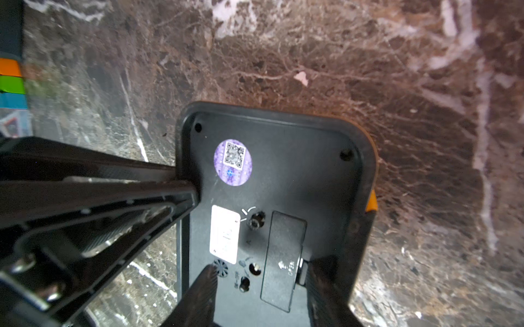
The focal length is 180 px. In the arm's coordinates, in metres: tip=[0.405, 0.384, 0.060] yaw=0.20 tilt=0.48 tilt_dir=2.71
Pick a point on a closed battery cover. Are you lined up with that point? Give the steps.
Closed battery cover: at (283, 255)
Where the gripper would land: (266, 263)
Error right in the picture ≈ 0.010 m
Error up in the picture ≈ 0.007 m
Picture right, in the arm's axes = (cos(yaw), sin(yaw)) = (cos(0.20), sin(0.20)) = (0.980, 0.199)
Picture up, in the arm's axes = (-sin(yaw), cos(yaw)) = (-0.199, 0.980)
Move = error right × picture right + error up × picture up = 0.010 × (0.980, 0.199) + 0.007 × (-0.199, 0.980) = (0.008, 0.009) m
Goal = tip + move = (0.405, 0.384) + (0.008, 0.009) = (0.413, 0.393) m
Distance to move = √(0.008² + 0.009²) = 0.012 m
Lined up (within 0.02 m)? 0.012 < 0.02, so yes
